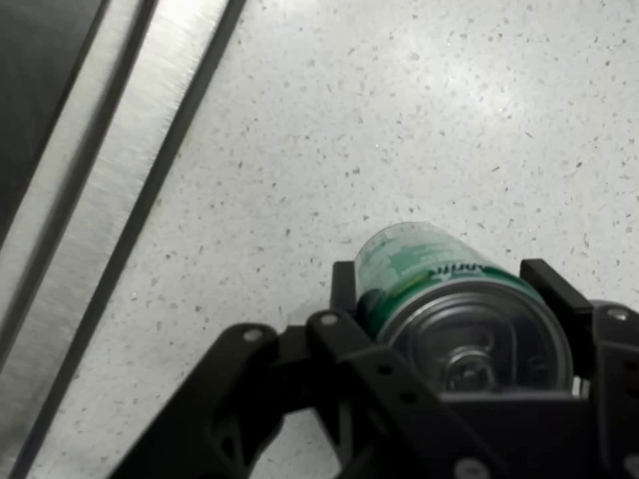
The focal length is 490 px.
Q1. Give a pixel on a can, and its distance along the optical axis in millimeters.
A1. <415, 256>, 153 millimeters

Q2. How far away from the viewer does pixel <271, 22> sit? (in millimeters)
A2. It's roughly 212 millimeters from the lens.

